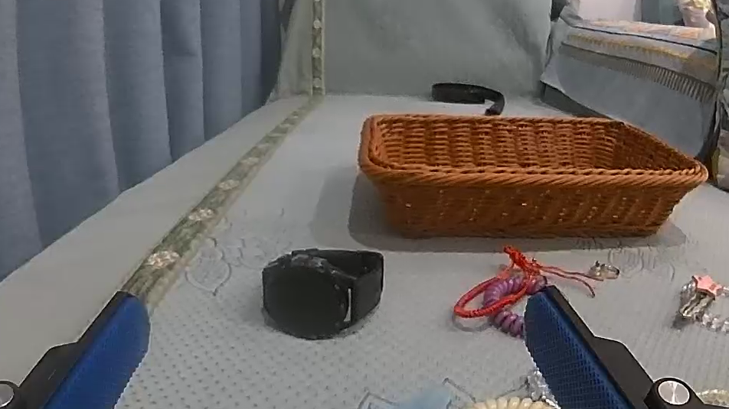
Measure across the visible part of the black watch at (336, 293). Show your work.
Real span ≈ 6.5 cm
Edges: (263, 293), (380, 293)
Span in pixels = 380 - 263 = 117 px
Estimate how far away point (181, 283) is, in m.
0.297
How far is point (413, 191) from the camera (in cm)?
32.4
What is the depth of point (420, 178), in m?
0.308
